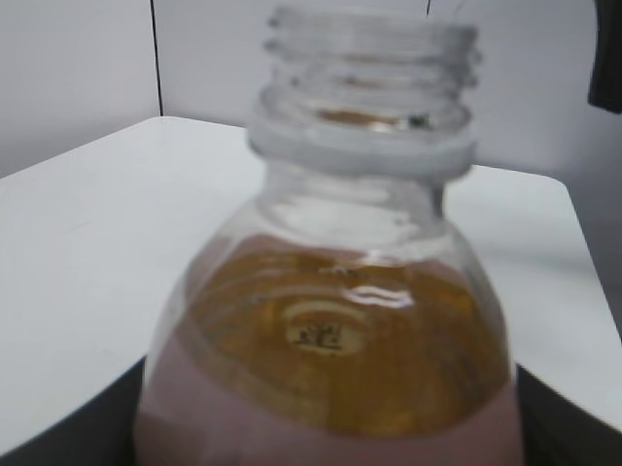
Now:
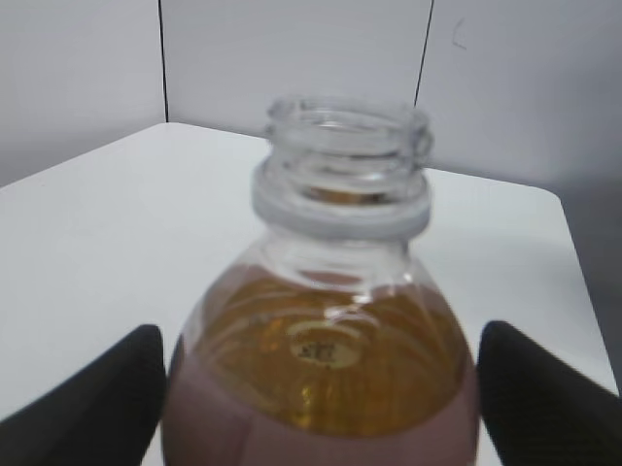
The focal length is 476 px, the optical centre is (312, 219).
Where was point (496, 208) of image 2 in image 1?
[501, 196]
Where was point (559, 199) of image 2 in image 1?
[566, 187]
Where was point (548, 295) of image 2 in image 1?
[560, 283]
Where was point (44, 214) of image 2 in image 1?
[31, 207]
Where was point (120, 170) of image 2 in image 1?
[111, 163]
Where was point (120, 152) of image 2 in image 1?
[111, 146]
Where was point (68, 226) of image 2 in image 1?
[56, 220]
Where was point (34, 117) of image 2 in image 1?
[23, 111]
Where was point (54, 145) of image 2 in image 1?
[45, 139]
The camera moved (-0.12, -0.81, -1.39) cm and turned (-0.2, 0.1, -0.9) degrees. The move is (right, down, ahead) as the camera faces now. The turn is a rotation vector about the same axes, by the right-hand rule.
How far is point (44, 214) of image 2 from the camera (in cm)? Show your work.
Same point in image 1: (31, 207)
Lens distortion: small
Without the rotation = (31, 207) rotated by (0.2, -0.1, 0.9) degrees = (30, 201)
Shift in x = 30 − 44 = -14 px
Pixels from centre = 30 − 312 = -282 px
Depth = (focal length × move right − pixels from centre × move ahead) / shift = (476 × (-0.12) − (-282) × (-1.39)) / (-14) = (-57.12 − 391.98) / (-14) = -449.1 / (-14) = 32.1 cm
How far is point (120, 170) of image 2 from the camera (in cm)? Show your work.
Same point in image 1: (111, 163)
Lens distortion: small
Without the rotation = (111, 163) rotated by (0.2, -0.1, 0.9) degrees = (111, 158)
Shift in y = 158 − 170 = -12 px
Pixels from centre = 158 − 219 = -61 px
Depth = (focal length × move down − pixels from centre × move ahead) / shift = (476 × (-0.81) − (-61) × (-1.39)) / (-12) = (-385.56 − 84.79) / (-12) = -470.35 / (-12) = 39.2 cm
